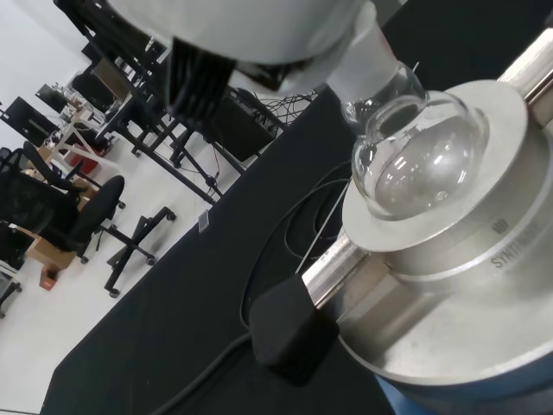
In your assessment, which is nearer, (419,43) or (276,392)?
(276,392)

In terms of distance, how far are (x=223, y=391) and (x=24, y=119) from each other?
12.991 feet

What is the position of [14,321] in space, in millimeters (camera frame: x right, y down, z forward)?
(-1833, 783, 3692)

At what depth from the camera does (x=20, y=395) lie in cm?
259.5

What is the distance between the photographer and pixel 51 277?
12.166 ft

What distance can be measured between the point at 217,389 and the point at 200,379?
28mm

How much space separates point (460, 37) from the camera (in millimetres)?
501

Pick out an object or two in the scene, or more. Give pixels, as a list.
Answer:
- black handle [289,333]
- round metal block [467,286]
- clear round-bottom flask [419,155]

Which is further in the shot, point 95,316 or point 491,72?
point 95,316

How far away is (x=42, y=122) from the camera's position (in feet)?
12.892

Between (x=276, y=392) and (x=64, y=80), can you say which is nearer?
(x=276, y=392)

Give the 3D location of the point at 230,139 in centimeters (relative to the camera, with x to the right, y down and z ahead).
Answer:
(-16.4, -23.2, 178.0)

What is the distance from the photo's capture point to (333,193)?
0.482m

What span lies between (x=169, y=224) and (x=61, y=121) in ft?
6.577

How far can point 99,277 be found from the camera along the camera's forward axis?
2904 millimetres

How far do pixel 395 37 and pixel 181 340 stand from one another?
411 millimetres

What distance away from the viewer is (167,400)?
1.510 ft

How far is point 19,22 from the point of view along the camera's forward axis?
380.6 centimetres
